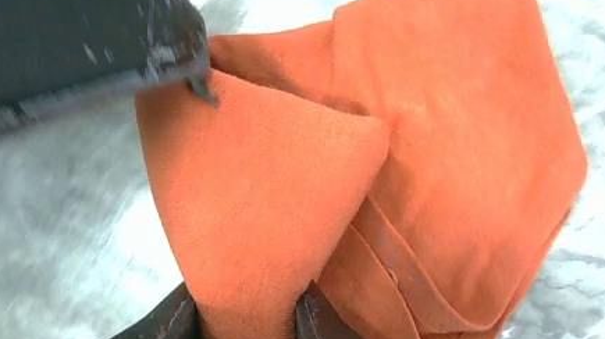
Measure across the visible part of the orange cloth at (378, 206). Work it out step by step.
True size: about 10.7 cm
Opposite edges: (183, 276), (578, 136)
Apparent size = sqrt((578 - 183)^2 + (276 - 136)^2) = 419 px
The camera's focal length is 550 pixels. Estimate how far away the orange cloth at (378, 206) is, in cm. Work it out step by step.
Distance from the camera = focal length * true size / apparent size = 550 * 10.7 / 419 = 14.0 cm
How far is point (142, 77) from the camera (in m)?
0.100
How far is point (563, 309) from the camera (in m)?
0.150
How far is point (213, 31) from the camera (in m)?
0.157
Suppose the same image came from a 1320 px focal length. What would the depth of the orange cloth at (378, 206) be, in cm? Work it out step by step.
Distance from the camera = focal length * true size / apparent size = 1320 * 10.7 / 419 = 33.7 cm
